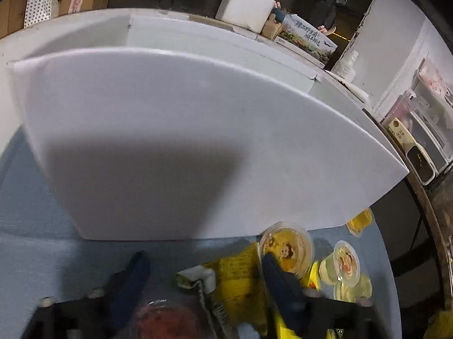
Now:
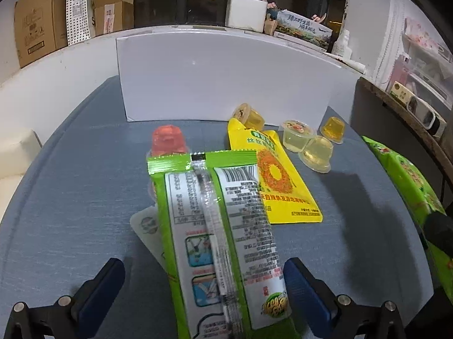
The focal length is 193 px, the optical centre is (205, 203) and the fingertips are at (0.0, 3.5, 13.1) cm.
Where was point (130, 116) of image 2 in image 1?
[78, 230]
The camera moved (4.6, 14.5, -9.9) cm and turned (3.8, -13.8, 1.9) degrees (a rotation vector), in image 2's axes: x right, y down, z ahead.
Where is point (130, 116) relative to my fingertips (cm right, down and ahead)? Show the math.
Match in image 1: (78, 230)
Lens distortion: too large to triangulate
Depth by eye ≈ 22.4 cm
Right of the camera ≈ -10.0 cm
Down from the camera ≈ -11.7 cm
From the fingertips = (right, down, depth) − fingertips = (-10.0, -11.7, 22.4) − (0.0, 3.5, 13.1) = (-10.0, -15.2, 9.3) cm
Between the fingers? no
